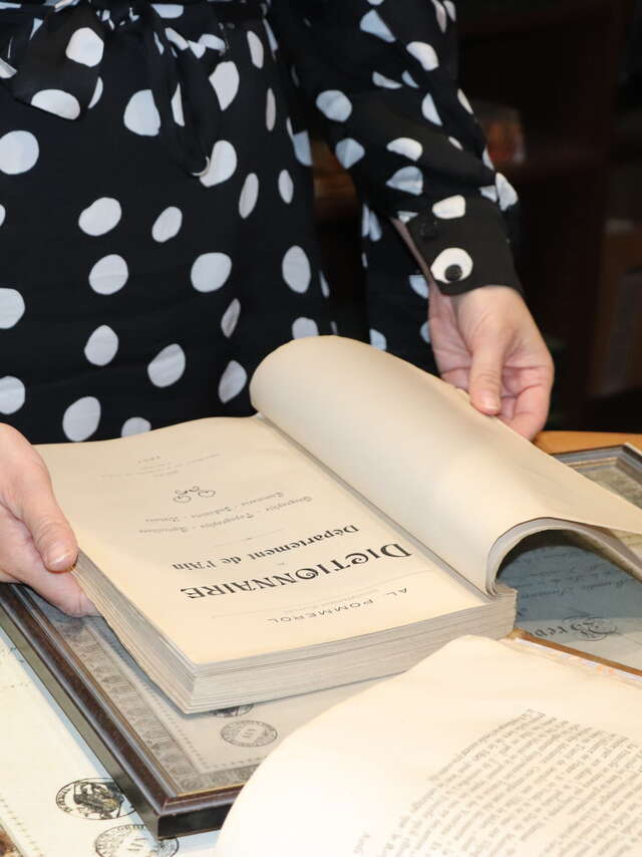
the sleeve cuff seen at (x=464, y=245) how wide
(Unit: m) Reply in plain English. Side to side, the width of the sleeve cuff seen at (x=464, y=245) is about 0.083 metres.
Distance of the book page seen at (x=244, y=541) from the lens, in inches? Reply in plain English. The book page seen at (x=244, y=541) lies at roughly 34.8 inches from the camera.
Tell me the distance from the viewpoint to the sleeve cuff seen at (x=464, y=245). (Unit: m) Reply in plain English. Relative to the camera, the sleeve cuff seen at (x=464, y=245) sits at a depth of 1.151 metres.
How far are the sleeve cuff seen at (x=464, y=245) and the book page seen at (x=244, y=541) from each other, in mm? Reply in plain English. A straight line from the sleeve cuff seen at (x=464, y=245) to the book page seen at (x=244, y=541) would be 343 millimetres long.
